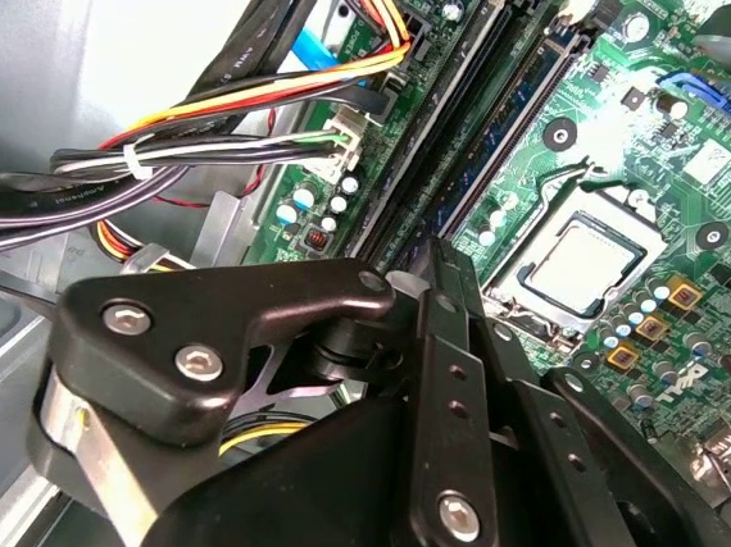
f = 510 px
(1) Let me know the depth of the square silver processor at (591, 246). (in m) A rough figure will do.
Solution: About 0.20 m
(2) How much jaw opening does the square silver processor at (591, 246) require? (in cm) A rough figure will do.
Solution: About 6 cm
